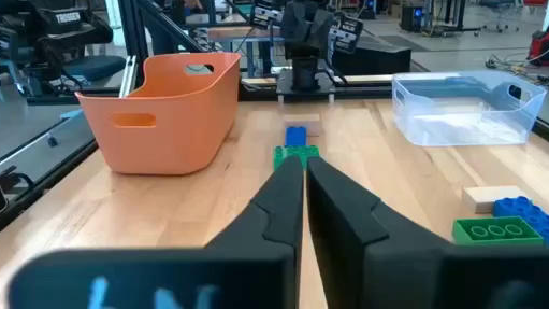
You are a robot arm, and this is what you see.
1. To reach the blue block at <508, 207> in this image, which way should the cutout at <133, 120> go vertically?
Down
2. Which way along the image's horizontal axis does the cutout need to go to meet the green block at <494, 232>? Reply with left or right.
Right
3. Moving the cutout horizontally to reach the blue block at <508, 207>: right or left?
Right
4. down or up in the image to keep the gripper away from the green block at <494, 232>?
Up
